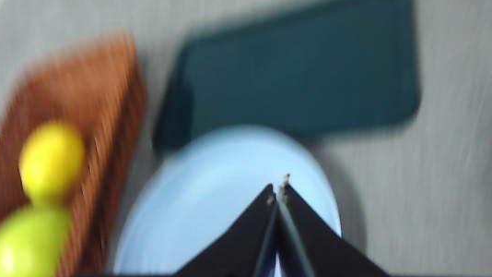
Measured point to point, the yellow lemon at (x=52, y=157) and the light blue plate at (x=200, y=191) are 155 mm apart.
